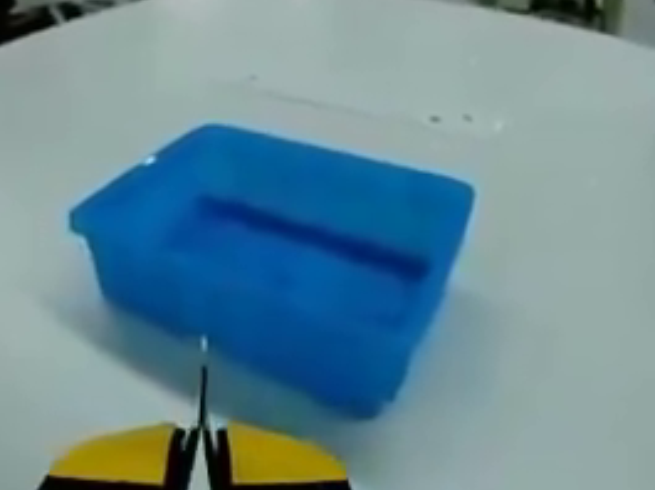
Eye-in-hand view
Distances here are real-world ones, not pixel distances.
Distance from pixel [414, 248] to pixel [38, 134]?
Answer: The vector from pixel [38, 134] to pixel [414, 248] has a length of 34 cm.
Camera distance of pixel [423, 402]?
Answer: The camera is separated from pixel [423, 402] by 22 cm.
How far away from the viewer does pixel [287, 468] sit?
Answer: From the lens, pixel [287, 468] is about 9 cm away.
Give the depth of pixel [38, 134] relative to the camera.
Answer: Along the camera's viewing axis, pixel [38, 134] is 41 cm out.
distance pixel [287, 468] and pixel [344, 53]
Answer: A string stretched from pixel [287, 468] to pixel [344, 53] would measure 58 cm.
